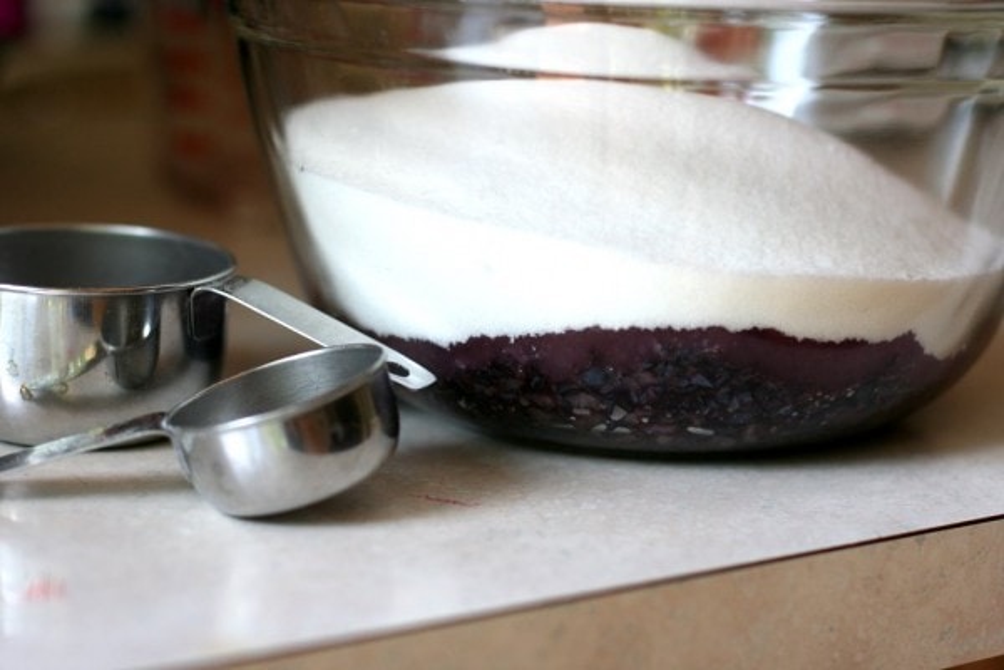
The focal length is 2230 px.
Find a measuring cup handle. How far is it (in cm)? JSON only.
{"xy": [315, 325], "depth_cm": 61.7}
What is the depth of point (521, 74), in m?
0.60
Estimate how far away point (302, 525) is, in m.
0.58
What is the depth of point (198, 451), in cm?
57.2
